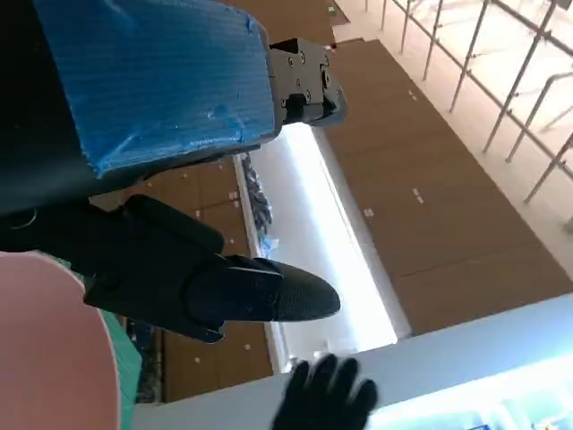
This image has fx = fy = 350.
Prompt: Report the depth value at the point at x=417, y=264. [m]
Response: approx. 1.830 m

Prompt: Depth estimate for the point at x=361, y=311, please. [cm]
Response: approx. 191.5 cm

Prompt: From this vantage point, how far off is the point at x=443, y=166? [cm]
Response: approx. 217.1 cm

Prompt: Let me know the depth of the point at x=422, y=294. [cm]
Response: approx. 173.1 cm

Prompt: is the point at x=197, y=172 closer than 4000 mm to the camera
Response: yes

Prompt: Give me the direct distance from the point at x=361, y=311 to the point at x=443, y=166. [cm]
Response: approx. 103.8 cm

